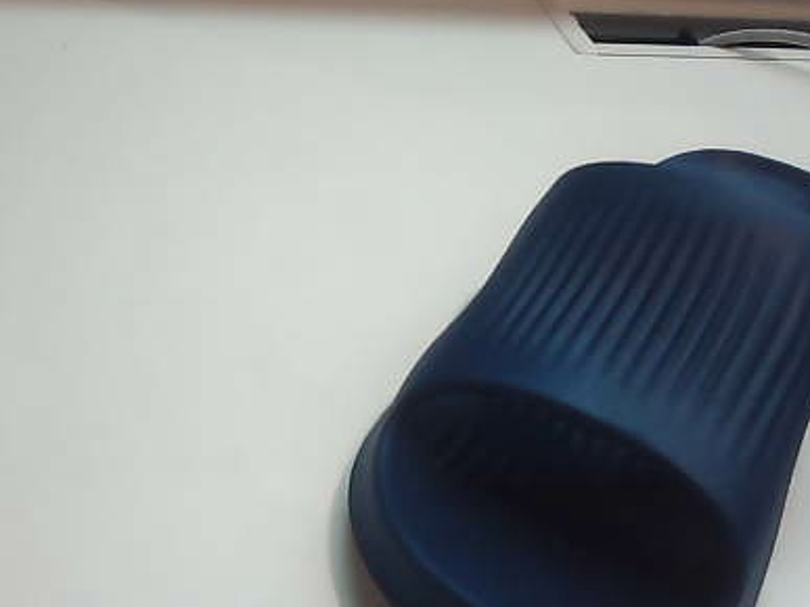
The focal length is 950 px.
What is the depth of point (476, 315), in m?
0.27
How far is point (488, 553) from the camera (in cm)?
22.9
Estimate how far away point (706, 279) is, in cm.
25.7
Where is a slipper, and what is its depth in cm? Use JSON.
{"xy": [570, 478], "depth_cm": 25.0}
